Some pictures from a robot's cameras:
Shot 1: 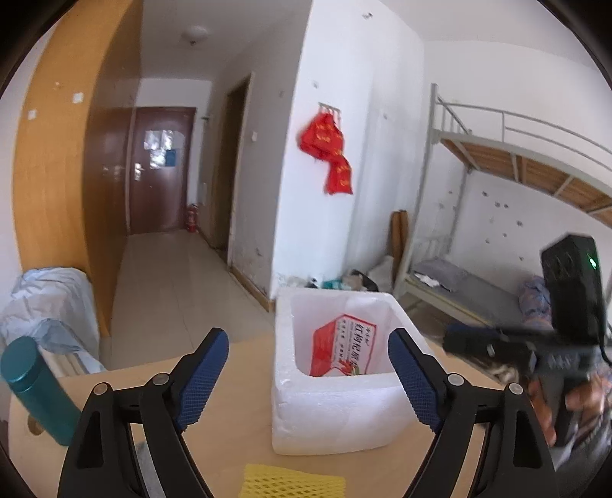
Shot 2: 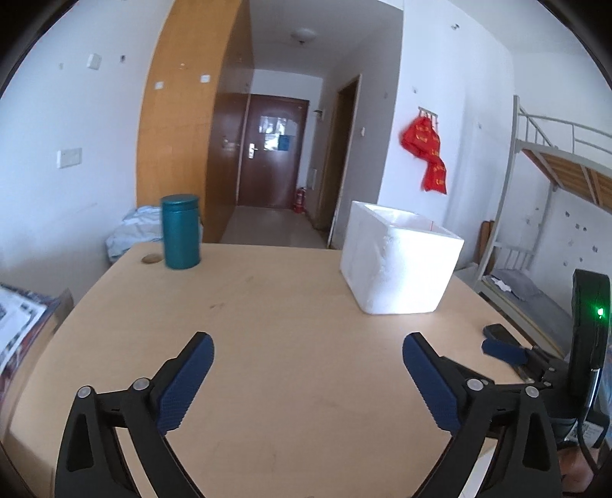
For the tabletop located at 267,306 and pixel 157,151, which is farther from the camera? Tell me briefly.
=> It's pixel 157,151.
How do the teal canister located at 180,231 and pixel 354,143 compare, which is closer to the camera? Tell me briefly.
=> The nearer one is the teal canister located at 180,231.
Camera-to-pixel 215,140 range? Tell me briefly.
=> Somewhere near 1.53 m.
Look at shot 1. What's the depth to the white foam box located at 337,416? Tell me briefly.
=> Approximately 0.19 m.
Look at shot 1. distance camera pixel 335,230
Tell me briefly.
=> That's 1.90 m.
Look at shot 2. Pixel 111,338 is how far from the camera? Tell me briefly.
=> Maybe 0.24 m.
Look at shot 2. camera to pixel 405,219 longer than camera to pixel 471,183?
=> no
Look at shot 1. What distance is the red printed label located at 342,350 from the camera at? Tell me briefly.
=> Depth: 0.33 m.
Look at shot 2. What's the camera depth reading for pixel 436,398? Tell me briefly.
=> 0.07 m, roughly.
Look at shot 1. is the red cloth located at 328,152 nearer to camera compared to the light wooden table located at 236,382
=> no
